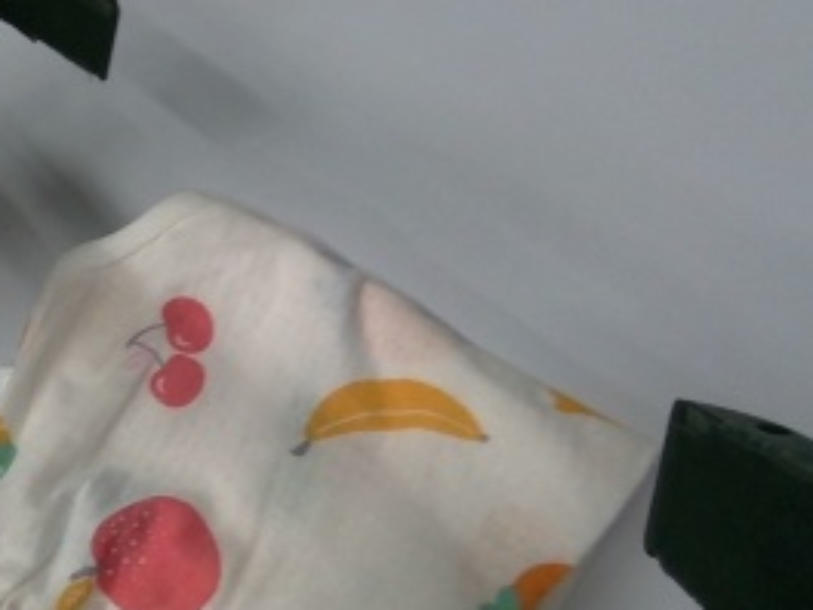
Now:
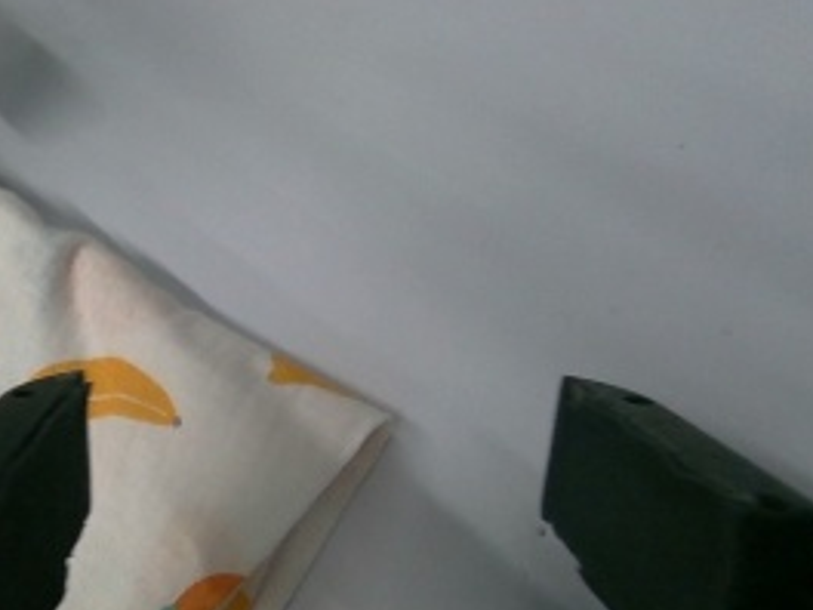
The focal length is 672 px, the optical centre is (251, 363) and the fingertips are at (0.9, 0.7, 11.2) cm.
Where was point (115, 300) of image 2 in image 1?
[411, 331]
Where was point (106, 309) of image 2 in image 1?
[401, 338]
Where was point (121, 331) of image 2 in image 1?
[420, 358]
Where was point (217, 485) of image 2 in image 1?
[531, 492]
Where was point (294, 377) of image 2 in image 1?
[576, 408]
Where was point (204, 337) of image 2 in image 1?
[493, 368]
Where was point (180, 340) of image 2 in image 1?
[477, 369]
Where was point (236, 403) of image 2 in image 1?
[539, 426]
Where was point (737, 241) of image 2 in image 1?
out of view
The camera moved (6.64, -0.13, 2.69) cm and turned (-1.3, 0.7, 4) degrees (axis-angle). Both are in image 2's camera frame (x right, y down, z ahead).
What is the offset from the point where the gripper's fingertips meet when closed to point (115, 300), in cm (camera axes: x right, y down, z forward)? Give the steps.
In image 1: (411, 331)
Lens distortion: small
Without the rotation = (411, 331) rotated by (1.3, -0.7, -4) degrees = (399, 305)
Disparity in x = 399 − 115 = 284 px
Pixels from centre = 399 − 251 = 148 px
Depth = (focal length × move right − pixels from centre × move ahead) ÷ disparity = (672 × 6.64 − 148 × 2.69) ÷ 284 = (4462.08 − 398.12) ÷ 284 = 4063.96 ÷ 284 = 14.3 cm
Right of the camera = (x − centre x) × depth ÷ focal length = (115 − 251) × 14.3 ÷ 672 = -2.9 cm
Down from the camera = (y − centre y) × depth ÷ focal length = (300 − 363) × 14.3 ÷ 672 = -1.3 cm
From the fingertips = (right, down, depth) − fingertips = (-2.9, -1.3, 14.3) − (0.9, 0.7, 11.2) = (-3.8, -2.0, 3.1) cm
Would the fingertips close on that exact spot? no
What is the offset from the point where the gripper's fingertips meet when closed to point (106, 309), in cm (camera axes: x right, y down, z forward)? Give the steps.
In image 1: (401, 338)
Lens distortion: small
Without the rotation = (401, 338) rotated by (1.3, -0.7, -4) degrees = (390, 313)
Disparity in x = 390 − 106 = 284 px
Pixels from centre = 390 − 251 = 139 px
Depth = (focal length × move right − pixels from centre × move ahead) ÷ disparity = (672 × 6.64 − 139 × 2.69) ÷ 284 = (4462.08 − 373.91) ÷ 284 = 4088.17 ÷ 284 = 14.4 cm
Right of the camera = (x − centre x) × depth ÷ focal length = (106 − 251) × 14.4 ÷ 672 = -3.1 cm
Down from the camera = (y − centre y) × depth ÷ focal length = (309 − 363) × 14.4 ÷ 672 = -1.2 cm
From the fingertips = (right, down, depth) − fingertips = (-3.1, -1.2, 14.4) − (0.9, 0.7, 11.2) = (-4.0, -1.9, 3.2) cm
Would the fingertips close on that exact spot? no
